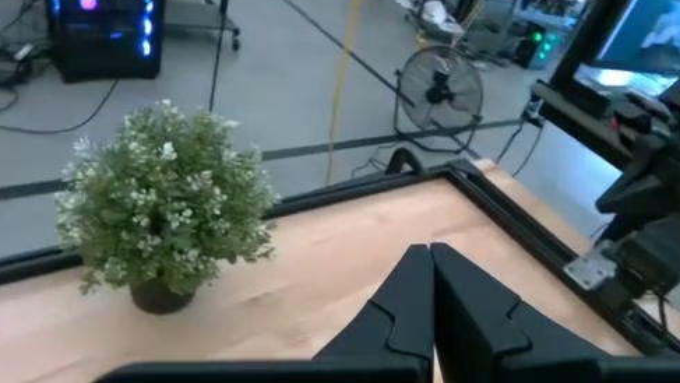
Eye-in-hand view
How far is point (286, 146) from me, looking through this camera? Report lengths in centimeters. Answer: around 242.1 cm
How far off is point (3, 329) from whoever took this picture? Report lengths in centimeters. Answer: around 45.1 cm
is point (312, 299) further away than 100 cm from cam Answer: no
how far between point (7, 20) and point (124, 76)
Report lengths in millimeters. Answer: around 622 mm
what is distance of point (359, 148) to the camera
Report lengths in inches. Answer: around 104.0 in
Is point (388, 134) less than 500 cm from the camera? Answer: yes
